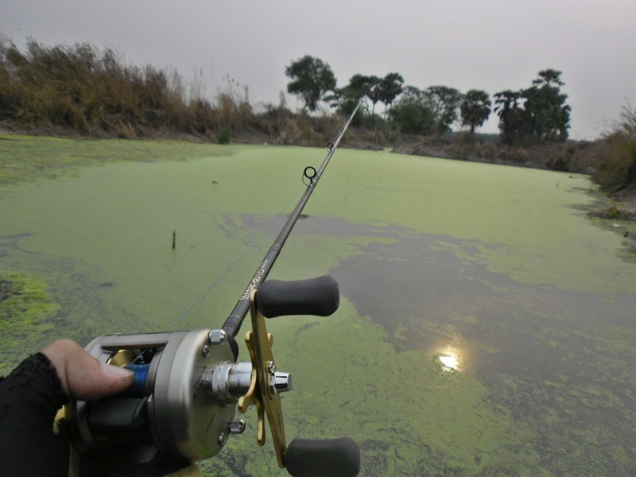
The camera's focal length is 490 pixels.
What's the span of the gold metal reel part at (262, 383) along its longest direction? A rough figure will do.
The estimated length of the gold metal reel part at (262, 383) is 3 inches.

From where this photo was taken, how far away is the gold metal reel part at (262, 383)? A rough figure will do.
The gold metal reel part at (262, 383) lies at roughly 9 inches from the camera.

